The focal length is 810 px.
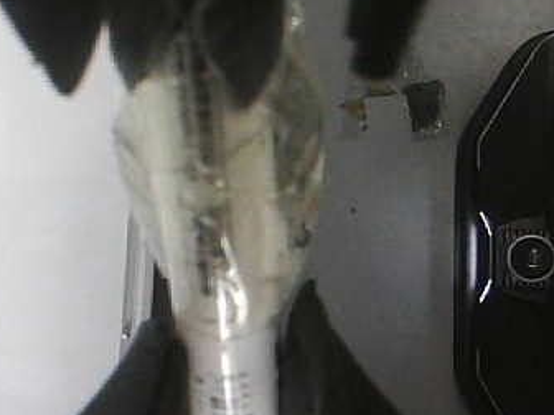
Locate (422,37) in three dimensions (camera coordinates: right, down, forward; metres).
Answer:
(0.192, -0.225, 1.077)

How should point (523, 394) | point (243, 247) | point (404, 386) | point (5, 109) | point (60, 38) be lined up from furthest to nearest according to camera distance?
1. point (404, 386)
2. point (523, 394)
3. point (5, 109)
4. point (243, 247)
5. point (60, 38)

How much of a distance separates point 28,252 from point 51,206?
2.4 centimetres

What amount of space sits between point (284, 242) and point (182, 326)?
0.019 meters

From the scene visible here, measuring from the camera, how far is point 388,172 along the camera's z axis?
106.6 centimetres

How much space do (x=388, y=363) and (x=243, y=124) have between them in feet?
3.215

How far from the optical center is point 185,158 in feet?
0.322

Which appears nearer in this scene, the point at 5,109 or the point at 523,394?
the point at 5,109

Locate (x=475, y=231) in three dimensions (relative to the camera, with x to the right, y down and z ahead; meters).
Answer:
(0.233, 0.028, 0.962)

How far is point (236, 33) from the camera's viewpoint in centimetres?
9.0

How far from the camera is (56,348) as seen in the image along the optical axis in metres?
0.375

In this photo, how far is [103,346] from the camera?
0.396m

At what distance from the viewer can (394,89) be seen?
107.5 centimetres

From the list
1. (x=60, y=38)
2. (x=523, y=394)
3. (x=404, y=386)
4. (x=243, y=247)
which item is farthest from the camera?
(x=404, y=386)

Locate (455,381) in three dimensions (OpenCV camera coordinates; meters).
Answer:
(0.223, 0.217, 1.028)

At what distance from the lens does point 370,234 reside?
1.062 meters

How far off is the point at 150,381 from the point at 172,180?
1.00 inches

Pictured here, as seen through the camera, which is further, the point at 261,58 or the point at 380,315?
the point at 380,315

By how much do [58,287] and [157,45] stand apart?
30.4cm

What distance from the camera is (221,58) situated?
0.091 meters

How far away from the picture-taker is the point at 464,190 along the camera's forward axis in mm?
997

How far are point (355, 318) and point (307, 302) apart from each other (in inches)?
37.43

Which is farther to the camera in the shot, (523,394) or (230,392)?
(523,394)
